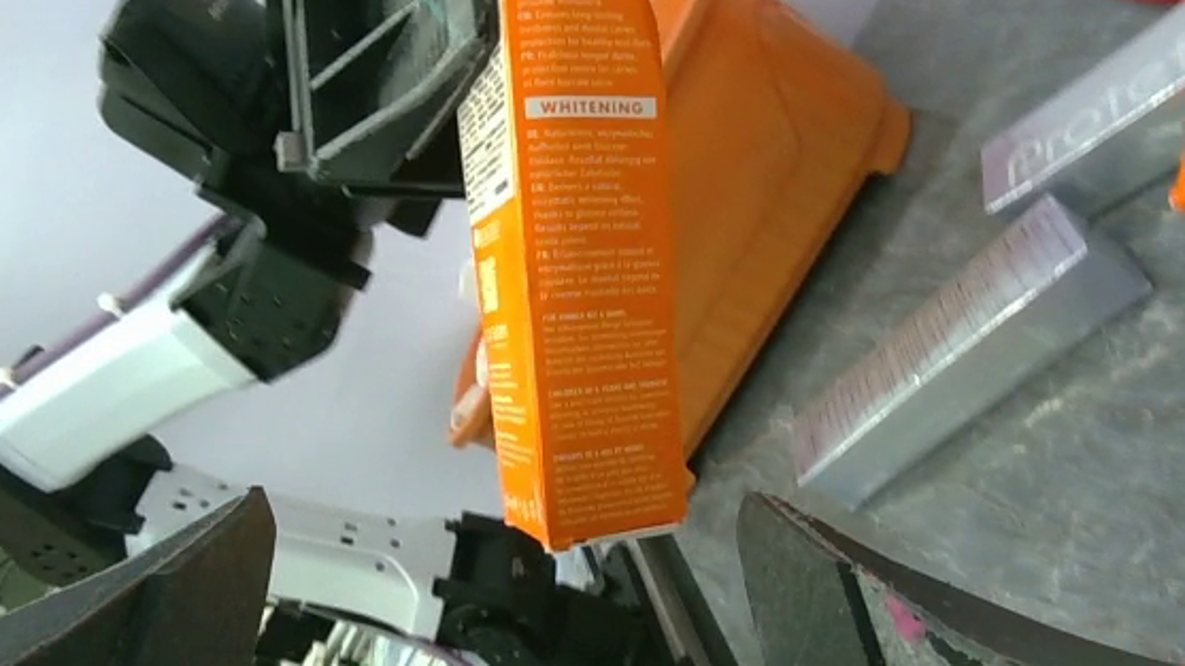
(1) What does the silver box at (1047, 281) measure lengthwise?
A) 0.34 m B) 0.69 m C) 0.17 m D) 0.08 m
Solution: C
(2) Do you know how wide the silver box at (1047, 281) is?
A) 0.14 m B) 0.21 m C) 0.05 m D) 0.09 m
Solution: C
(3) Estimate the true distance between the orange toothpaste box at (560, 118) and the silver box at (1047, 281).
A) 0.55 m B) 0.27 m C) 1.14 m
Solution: B
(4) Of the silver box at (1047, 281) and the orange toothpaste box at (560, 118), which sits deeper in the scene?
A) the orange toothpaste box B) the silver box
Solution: B
